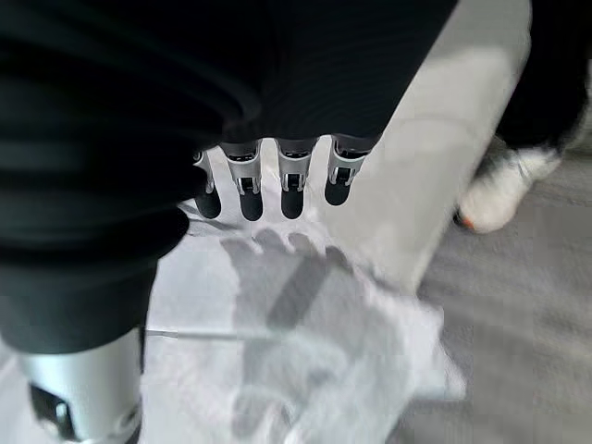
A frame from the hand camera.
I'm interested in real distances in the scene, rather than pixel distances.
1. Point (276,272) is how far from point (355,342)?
around 7.8cm
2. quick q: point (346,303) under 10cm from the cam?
no
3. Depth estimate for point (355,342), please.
around 21.4cm
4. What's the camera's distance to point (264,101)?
around 7.2cm
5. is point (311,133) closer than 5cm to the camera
no
